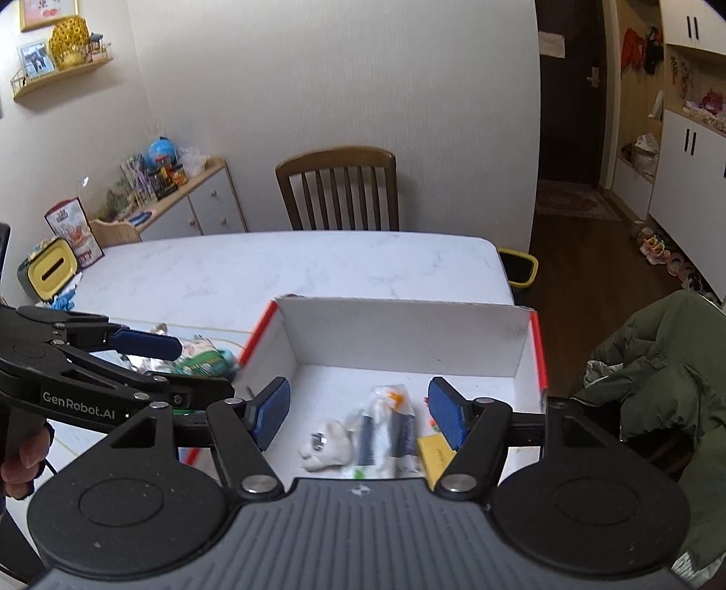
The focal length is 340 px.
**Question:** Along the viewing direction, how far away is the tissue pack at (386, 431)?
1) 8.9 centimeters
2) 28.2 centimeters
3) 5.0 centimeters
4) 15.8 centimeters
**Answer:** 2

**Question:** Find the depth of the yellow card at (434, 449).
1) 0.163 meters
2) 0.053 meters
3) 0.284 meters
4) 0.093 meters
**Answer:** 3

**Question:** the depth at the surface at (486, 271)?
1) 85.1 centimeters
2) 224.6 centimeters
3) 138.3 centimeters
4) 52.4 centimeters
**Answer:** 4

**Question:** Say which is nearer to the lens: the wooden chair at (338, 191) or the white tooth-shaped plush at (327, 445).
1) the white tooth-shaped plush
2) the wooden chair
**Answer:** 1

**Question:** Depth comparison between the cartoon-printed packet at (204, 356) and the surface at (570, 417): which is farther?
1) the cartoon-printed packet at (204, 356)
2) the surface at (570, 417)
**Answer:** 1

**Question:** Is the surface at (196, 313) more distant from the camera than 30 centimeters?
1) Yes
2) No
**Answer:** 1

